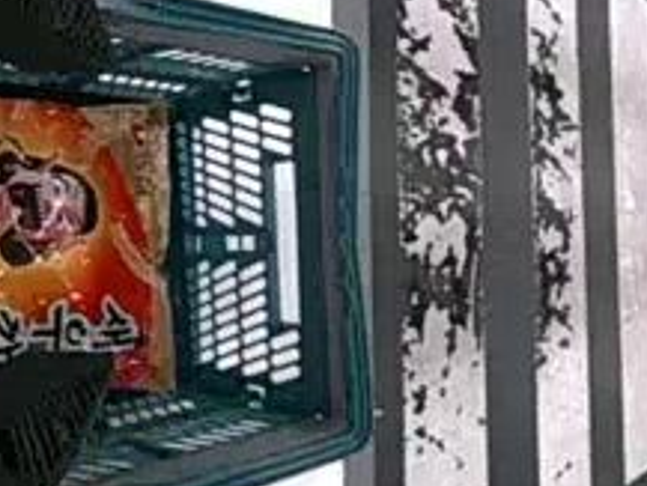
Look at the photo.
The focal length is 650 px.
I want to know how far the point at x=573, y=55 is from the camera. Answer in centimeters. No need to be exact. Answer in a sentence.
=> The point at x=573, y=55 has a depth from the camera of 251 centimeters.
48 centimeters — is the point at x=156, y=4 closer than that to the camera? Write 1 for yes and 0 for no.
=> 1
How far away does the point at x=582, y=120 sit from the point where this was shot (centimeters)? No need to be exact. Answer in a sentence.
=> The point at x=582, y=120 lies at roughly 256 centimeters from the camera.
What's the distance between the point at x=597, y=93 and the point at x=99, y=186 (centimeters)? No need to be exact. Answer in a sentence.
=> The actual distance between the point at x=597, y=93 and the point at x=99, y=186 is close to 271 centimeters.
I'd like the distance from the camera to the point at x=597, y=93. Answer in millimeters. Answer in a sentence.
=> In this image, the depth of the point at x=597, y=93 is roughly 2666 millimeters.
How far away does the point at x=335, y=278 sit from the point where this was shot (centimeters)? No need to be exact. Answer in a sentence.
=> The point at x=335, y=278 has a depth from the camera of 32 centimeters.
